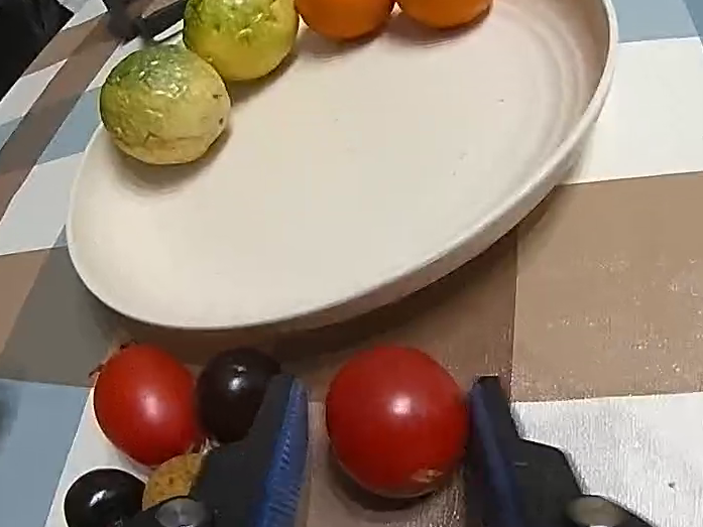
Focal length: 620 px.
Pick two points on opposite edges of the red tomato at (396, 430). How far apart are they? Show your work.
Real size ≈ 3.2 cm
Endpoints: (396, 347), (396, 497)
Size in pixels = 497 - 347 = 150 px
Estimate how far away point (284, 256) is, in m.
0.199
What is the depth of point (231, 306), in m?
0.189
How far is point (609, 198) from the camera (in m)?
0.172
